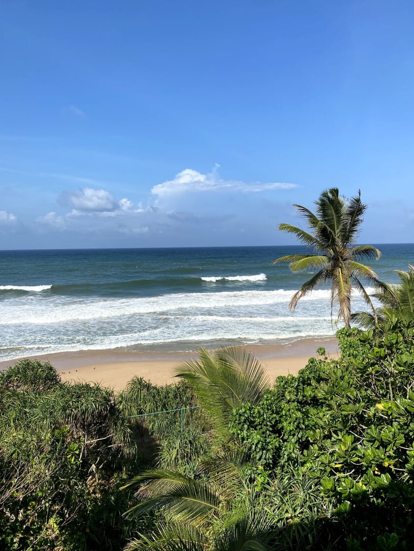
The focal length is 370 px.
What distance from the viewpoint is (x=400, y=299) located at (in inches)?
430

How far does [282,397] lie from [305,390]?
719 millimetres

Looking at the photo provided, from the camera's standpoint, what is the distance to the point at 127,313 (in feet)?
87.8

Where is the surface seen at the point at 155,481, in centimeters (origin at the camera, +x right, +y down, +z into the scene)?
(-76, 305, 549)

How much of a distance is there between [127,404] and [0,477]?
194 inches

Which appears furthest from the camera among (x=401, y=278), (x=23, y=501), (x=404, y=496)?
(x=401, y=278)

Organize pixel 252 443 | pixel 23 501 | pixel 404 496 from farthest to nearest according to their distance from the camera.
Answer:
pixel 252 443 → pixel 23 501 → pixel 404 496

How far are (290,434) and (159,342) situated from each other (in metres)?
14.7

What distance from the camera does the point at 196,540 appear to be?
4.33m

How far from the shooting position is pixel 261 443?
16.9 feet

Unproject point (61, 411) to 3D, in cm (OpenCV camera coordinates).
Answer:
(-257, 241, 658)

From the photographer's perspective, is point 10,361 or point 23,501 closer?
point 23,501

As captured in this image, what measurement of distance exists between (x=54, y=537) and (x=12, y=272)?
185 ft

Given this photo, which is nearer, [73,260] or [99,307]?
[99,307]

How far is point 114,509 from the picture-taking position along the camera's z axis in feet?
19.4

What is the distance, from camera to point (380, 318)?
1310cm

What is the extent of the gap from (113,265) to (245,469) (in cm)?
6147

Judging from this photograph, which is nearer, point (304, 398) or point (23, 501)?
point (23, 501)

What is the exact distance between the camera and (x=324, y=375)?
5.79m

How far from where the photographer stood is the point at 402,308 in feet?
35.3

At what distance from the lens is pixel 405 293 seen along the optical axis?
10802 mm

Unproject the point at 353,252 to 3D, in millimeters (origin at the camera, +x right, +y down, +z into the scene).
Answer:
(5151, -817, 13107)

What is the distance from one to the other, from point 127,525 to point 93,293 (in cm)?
3214
